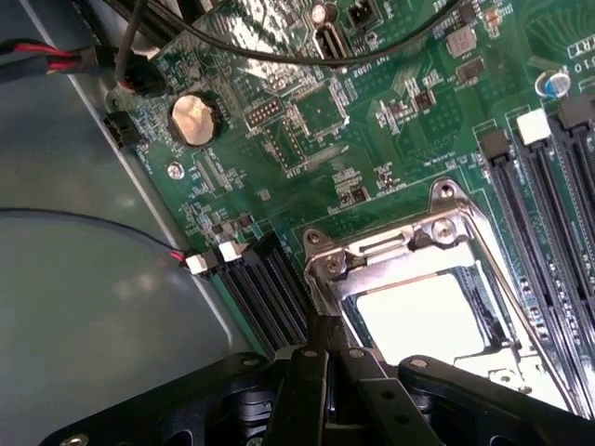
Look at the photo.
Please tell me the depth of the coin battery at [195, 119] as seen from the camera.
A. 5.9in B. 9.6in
A
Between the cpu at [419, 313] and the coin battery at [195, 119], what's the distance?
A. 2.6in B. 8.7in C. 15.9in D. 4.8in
D
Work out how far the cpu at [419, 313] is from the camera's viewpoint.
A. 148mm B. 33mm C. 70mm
A
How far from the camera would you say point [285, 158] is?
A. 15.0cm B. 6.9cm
A
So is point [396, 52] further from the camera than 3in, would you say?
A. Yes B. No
A
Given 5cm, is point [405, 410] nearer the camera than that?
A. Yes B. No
B
